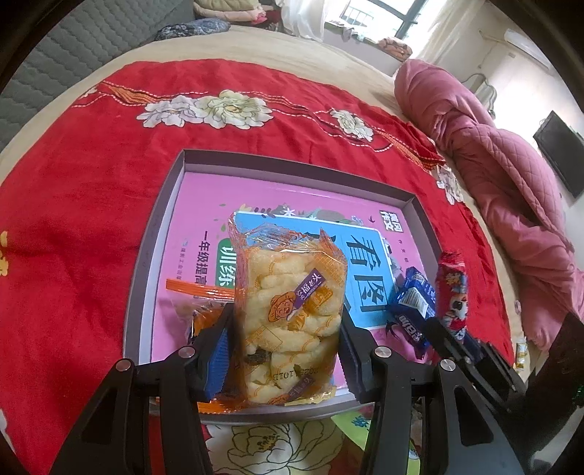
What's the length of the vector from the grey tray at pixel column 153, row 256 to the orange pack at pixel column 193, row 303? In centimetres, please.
6.3

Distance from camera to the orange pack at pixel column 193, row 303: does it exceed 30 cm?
no

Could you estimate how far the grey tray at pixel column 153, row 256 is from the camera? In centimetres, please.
15.2

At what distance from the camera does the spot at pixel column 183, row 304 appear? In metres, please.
0.118

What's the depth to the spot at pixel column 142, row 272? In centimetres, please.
13.1

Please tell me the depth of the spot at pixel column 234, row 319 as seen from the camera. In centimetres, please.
10.3

